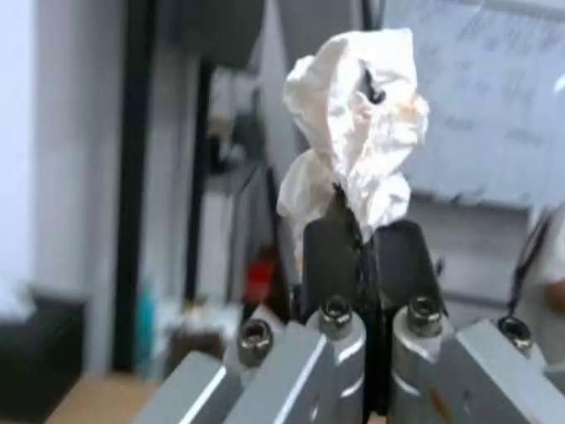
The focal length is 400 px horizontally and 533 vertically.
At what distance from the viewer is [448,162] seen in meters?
2.685

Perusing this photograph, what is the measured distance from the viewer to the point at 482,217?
9.419 feet

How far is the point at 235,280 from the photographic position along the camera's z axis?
6.846 feet

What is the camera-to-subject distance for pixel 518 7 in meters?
2.497

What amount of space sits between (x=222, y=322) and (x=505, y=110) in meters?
2.332

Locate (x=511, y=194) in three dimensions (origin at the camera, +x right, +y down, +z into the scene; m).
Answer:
(1.605, -0.093, 2.687)

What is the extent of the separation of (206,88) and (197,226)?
1.112 feet

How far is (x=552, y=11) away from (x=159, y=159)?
8.757ft

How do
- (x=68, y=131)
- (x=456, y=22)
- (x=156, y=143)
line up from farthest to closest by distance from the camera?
1. (x=456, y=22)
2. (x=156, y=143)
3. (x=68, y=131)

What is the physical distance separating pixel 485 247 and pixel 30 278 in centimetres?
293.8

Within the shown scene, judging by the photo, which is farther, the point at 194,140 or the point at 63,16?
the point at 194,140

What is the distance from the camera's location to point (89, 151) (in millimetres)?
799

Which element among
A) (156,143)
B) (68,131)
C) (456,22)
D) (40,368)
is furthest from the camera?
(456,22)

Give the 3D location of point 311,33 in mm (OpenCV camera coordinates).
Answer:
(121, -540, 1619)

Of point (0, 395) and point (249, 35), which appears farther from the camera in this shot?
point (249, 35)

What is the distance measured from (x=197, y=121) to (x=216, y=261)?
646 mm

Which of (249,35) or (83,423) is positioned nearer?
(83,423)

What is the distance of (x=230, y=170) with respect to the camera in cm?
207.2

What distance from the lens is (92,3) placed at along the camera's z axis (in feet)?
2.407

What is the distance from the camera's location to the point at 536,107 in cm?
260.5

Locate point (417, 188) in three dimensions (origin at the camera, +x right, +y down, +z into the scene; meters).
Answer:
(0.929, -0.126, 2.699)

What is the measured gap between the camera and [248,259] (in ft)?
9.178

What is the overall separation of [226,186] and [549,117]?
88.52 inches
